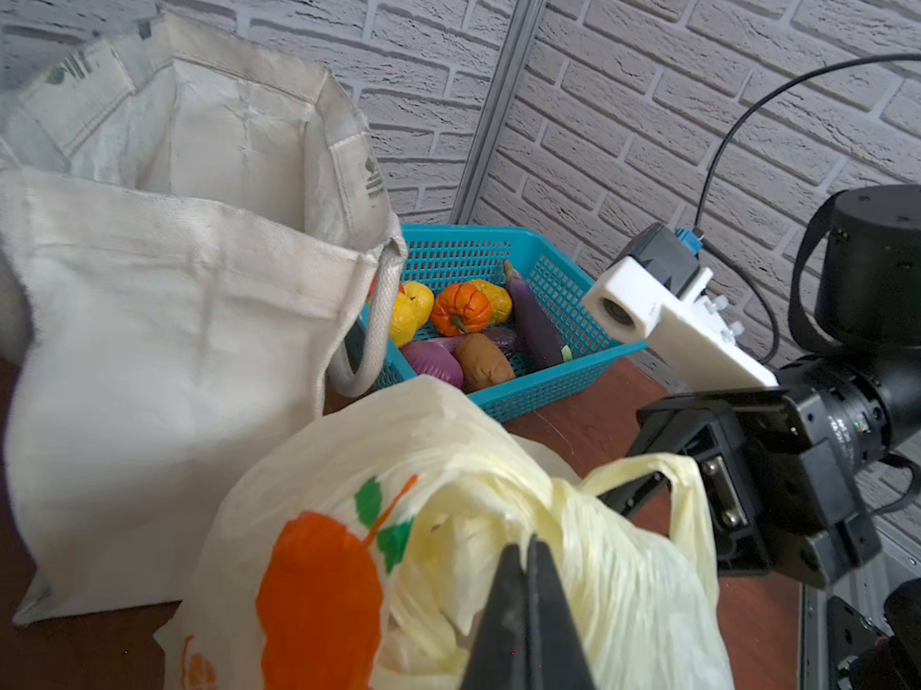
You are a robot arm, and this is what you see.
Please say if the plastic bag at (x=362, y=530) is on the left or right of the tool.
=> left
